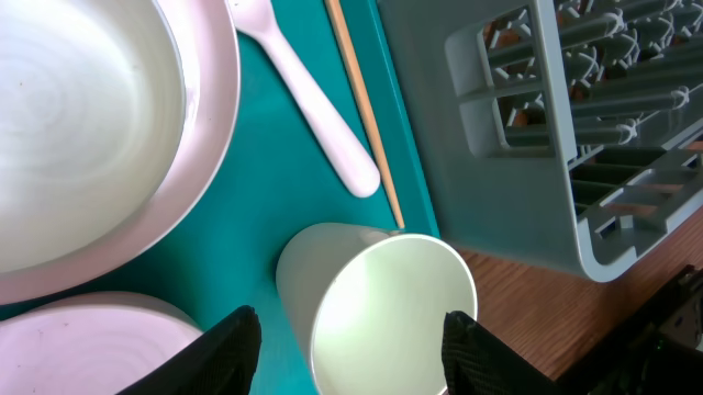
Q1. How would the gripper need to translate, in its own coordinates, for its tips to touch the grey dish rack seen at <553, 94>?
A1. 3 inches right, 2 inches up, 3 inches forward.

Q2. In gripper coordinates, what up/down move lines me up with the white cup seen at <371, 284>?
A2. 2 inches down.

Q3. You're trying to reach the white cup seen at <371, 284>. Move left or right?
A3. Right.

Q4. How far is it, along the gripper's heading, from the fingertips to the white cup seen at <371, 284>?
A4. 3 inches.

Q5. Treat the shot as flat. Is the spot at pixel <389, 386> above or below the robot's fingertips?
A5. Below.

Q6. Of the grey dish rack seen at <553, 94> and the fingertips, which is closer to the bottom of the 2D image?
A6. The fingertips.

